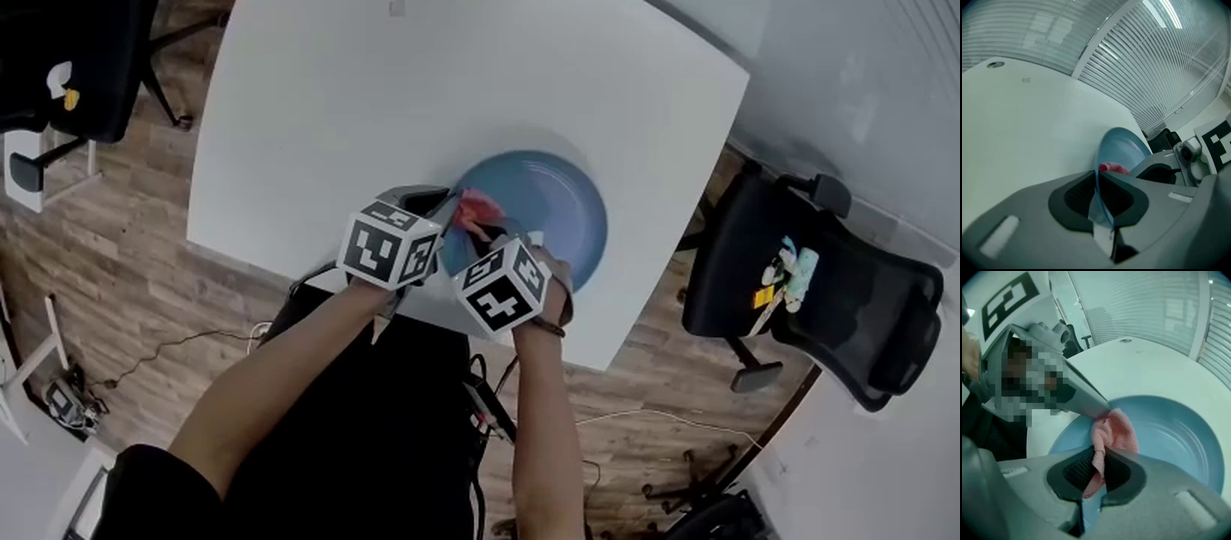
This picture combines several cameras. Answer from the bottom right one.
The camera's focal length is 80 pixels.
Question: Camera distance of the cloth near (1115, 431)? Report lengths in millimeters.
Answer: 111 mm.

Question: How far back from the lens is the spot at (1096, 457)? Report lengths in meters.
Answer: 0.091 m.

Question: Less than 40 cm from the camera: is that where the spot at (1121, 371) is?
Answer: Yes.

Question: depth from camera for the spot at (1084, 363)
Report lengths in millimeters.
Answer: 289 mm.

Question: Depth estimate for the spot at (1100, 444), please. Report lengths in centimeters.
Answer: 9.9 cm.

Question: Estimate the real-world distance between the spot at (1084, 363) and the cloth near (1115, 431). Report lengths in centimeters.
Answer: 28.1 cm.

